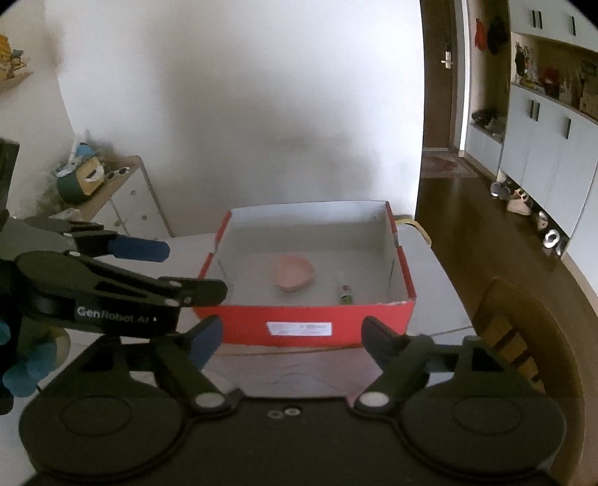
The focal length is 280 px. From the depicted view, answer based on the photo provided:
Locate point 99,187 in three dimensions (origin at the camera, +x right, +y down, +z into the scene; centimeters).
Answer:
(-82.1, -28.5, 95.8)

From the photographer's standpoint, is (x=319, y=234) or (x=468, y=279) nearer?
(x=319, y=234)

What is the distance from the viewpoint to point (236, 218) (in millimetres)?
491

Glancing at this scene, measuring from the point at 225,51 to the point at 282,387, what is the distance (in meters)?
1.09

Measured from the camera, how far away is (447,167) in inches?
88.65

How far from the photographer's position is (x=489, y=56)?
1631 millimetres

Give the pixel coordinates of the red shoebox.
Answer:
[338, 324]

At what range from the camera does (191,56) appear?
826 mm

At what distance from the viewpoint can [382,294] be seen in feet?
1.40

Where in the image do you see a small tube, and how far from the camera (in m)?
[345, 292], 0.426 m

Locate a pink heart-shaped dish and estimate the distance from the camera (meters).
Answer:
[294,276], 0.463 meters

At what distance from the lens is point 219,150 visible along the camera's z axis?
43.65 inches

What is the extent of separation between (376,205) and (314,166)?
789mm

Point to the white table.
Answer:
(434, 310)

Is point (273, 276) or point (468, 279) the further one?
point (468, 279)

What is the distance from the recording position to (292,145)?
110.5 centimetres

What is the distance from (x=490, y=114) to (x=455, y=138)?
505 millimetres

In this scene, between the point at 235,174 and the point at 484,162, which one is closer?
the point at 235,174

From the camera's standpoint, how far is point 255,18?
740 millimetres

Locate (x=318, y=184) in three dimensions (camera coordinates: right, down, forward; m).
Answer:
(0.118, -0.315, 1.229)

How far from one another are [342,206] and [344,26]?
2.726 feet
